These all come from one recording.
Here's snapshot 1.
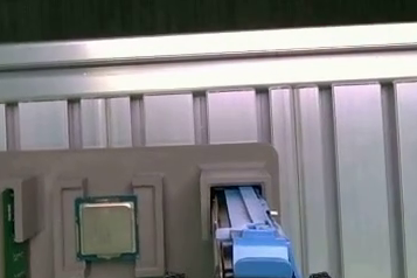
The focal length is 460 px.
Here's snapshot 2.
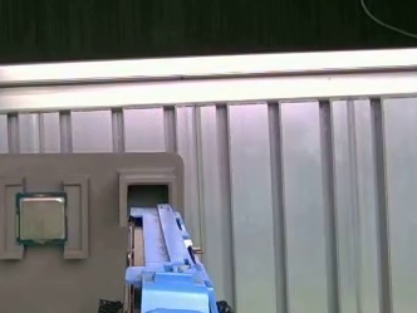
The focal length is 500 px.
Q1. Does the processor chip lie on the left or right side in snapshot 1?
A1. left

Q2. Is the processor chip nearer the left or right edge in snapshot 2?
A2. left

